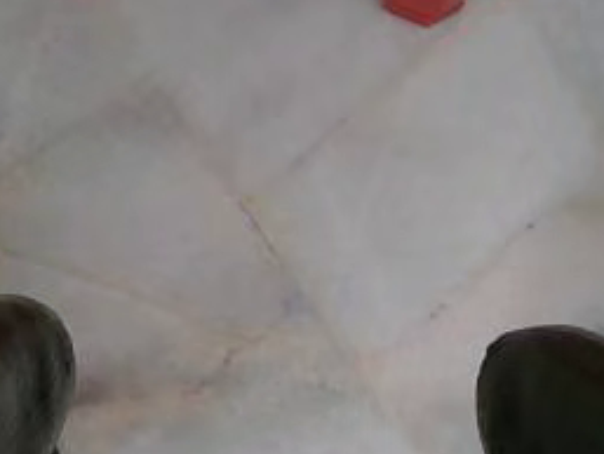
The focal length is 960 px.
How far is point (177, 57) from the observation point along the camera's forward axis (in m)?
0.67

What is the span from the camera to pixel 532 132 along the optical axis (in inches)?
28.78

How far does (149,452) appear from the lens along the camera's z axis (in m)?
0.64

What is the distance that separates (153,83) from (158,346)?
0.18m

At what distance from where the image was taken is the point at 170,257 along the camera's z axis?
0.65m

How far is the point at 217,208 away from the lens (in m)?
0.67

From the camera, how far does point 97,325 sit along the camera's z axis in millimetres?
638

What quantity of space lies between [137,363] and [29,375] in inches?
22.37

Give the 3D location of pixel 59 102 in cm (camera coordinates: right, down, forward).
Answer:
(-16.8, -8.6, 65.0)

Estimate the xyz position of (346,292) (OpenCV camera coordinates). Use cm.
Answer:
(3.0, 4.8, 68.1)

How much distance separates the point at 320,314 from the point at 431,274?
8.7cm

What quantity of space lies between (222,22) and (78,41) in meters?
0.10

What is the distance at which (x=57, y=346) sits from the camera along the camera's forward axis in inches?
3.94

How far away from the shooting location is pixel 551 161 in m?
0.73

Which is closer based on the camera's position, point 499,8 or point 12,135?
point 12,135

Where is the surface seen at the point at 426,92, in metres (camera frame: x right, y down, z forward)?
(0.089, -0.097, 0.713)

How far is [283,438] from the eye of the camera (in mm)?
659

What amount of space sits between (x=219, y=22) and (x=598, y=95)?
0.960ft

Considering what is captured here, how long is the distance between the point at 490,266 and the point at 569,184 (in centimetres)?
9.0
